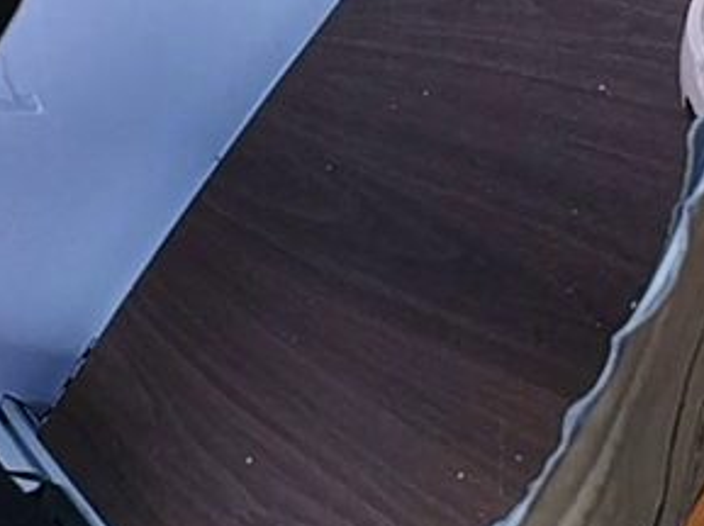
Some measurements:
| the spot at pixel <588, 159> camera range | 47.1 cm |
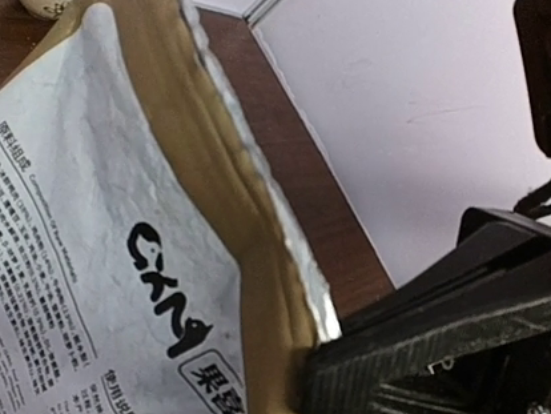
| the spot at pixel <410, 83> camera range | 73.6 cm |
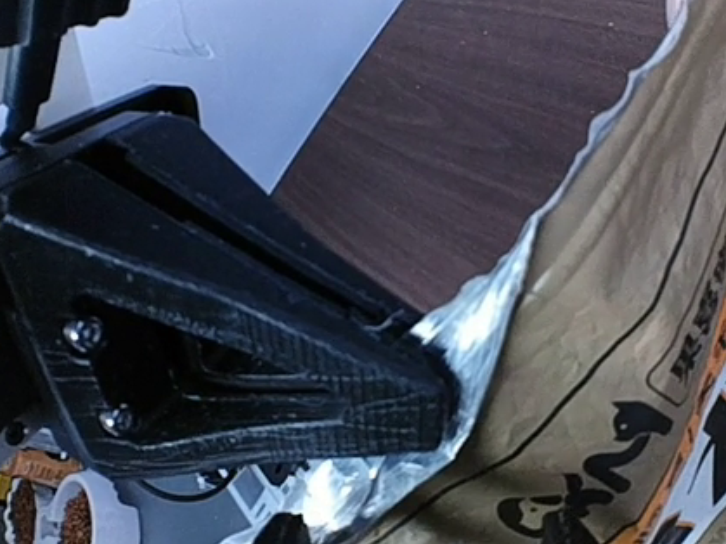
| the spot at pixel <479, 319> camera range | 9.1 cm |
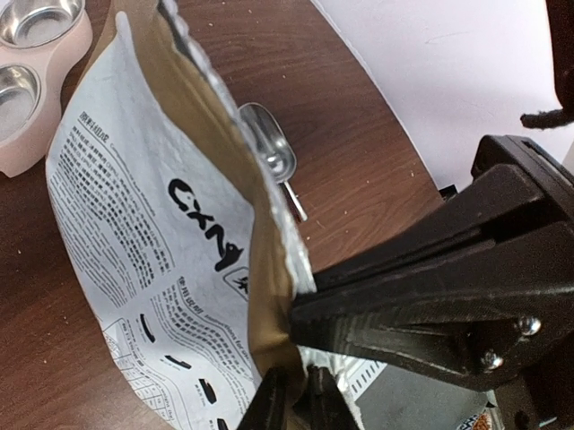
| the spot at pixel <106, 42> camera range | 10.5 cm |
